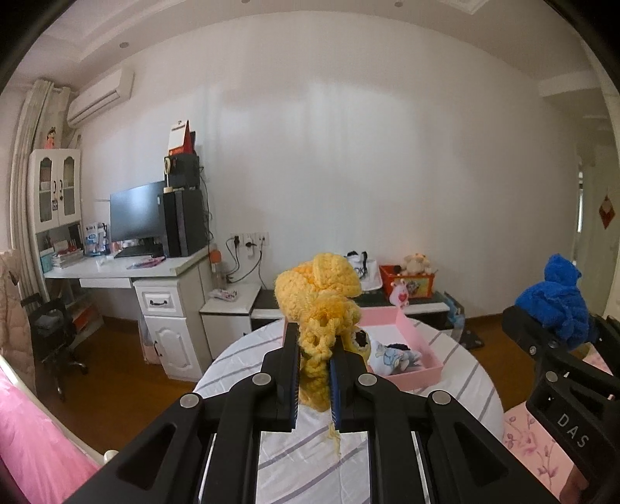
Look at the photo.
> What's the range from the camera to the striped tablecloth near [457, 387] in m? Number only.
0.40
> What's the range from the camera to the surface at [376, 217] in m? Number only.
1.74
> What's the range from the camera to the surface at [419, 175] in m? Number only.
1.63
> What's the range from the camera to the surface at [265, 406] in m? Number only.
0.07
